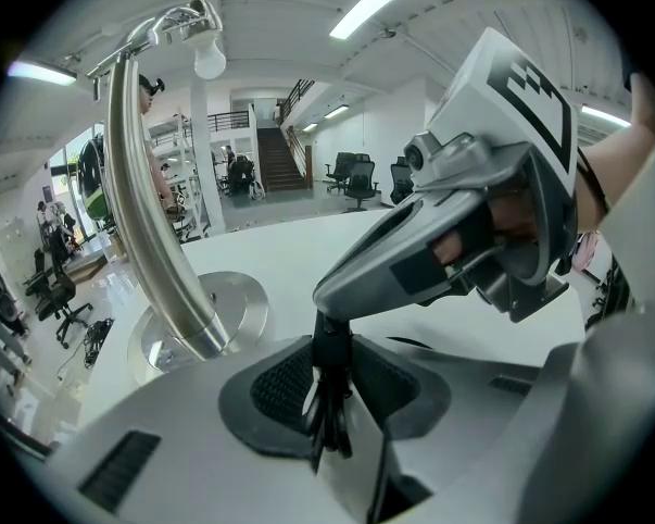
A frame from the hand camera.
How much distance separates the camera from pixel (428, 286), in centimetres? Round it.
Pixel (428, 286) sits about 7 cm away.
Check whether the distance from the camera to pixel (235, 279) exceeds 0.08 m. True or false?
true
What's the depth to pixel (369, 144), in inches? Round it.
Somewhere near 128 in.
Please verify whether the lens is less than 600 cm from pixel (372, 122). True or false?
true
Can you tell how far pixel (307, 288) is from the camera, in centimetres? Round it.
20 cm, roughly.
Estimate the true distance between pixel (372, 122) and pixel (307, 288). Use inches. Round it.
Best guess: 171 in.
